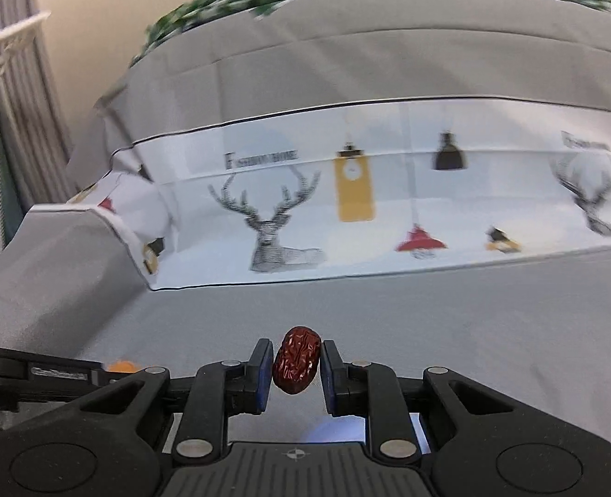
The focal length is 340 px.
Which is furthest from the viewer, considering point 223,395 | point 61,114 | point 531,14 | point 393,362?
point 61,114

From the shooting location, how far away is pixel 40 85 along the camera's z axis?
0.706 m

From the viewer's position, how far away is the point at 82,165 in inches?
25.91

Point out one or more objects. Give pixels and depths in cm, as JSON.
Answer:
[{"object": "wrinkled dark red date", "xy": [296, 359], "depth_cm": 13.2}]

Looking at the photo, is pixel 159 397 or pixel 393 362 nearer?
pixel 159 397

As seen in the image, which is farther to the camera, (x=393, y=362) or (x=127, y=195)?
(x=127, y=195)

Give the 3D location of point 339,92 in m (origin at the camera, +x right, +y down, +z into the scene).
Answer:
(0.058, -0.259, 0.531)

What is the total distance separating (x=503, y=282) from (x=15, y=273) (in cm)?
65.1

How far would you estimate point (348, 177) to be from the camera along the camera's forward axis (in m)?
0.569

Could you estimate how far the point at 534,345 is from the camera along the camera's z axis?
320mm

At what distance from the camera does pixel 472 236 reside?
0.517 m

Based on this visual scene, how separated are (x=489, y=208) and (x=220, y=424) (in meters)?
0.582

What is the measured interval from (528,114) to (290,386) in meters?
0.592

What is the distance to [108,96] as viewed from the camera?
596 millimetres

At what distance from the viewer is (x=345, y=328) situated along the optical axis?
1.345ft

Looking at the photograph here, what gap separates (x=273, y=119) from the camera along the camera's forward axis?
0.565m

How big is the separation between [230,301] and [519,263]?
437 millimetres

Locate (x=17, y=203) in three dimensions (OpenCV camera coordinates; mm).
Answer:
(-750, -130, 665)
